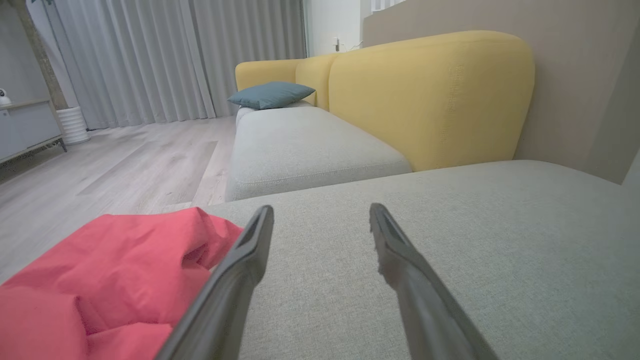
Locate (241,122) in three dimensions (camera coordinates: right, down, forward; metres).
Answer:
(-0.445, -0.386, 1.374)

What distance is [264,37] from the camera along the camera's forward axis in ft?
10.590

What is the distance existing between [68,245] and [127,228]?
6.6 centimetres

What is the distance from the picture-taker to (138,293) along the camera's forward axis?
0.199m

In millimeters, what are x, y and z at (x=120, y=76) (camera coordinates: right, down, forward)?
(-2526, -1457, 2979)

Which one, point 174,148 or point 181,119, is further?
point 181,119

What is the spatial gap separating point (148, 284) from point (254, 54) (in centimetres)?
371.6

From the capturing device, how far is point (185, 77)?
3.164m

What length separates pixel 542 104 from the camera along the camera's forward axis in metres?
0.683

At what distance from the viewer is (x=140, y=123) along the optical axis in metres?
3.257

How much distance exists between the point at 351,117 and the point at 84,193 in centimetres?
162.4

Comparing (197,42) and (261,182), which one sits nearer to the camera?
(261,182)

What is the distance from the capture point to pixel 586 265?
27.8 centimetres

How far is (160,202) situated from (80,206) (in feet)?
1.470

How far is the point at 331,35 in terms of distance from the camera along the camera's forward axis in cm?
231.0

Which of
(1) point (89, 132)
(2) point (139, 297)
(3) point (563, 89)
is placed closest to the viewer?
(2) point (139, 297)

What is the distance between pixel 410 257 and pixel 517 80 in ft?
2.688

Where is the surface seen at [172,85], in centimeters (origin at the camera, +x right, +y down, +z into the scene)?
(-194.0, -139.5, 315.3)

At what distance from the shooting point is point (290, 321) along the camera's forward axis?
0.781 ft

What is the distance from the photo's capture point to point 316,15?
2.641 m

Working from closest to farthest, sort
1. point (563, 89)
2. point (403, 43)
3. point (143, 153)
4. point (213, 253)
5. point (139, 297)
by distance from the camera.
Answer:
point (139, 297) < point (213, 253) < point (563, 89) < point (403, 43) < point (143, 153)

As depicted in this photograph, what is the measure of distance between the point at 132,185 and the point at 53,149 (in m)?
1.847
